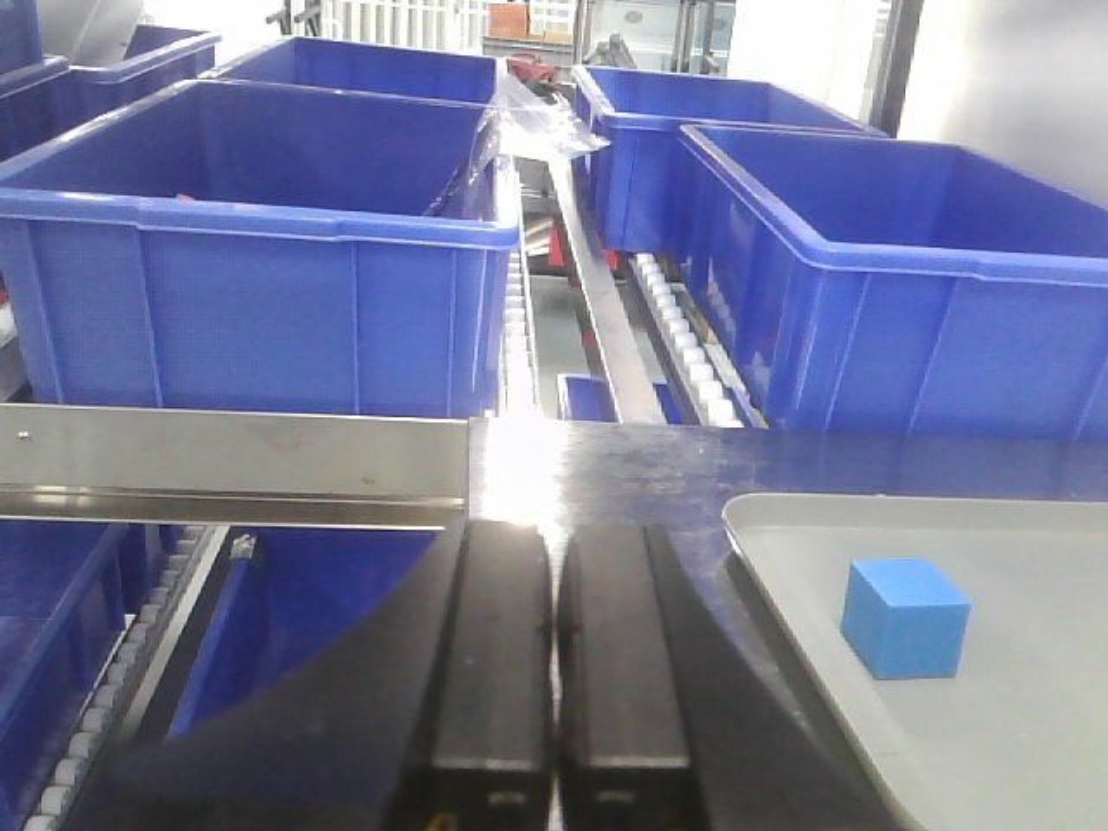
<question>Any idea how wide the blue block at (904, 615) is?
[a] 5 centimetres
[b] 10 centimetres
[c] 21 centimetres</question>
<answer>[a] 5 centimetres</answer>
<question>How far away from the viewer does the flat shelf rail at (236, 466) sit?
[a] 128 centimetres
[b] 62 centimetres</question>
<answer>[b] 62 centimetres</answer>
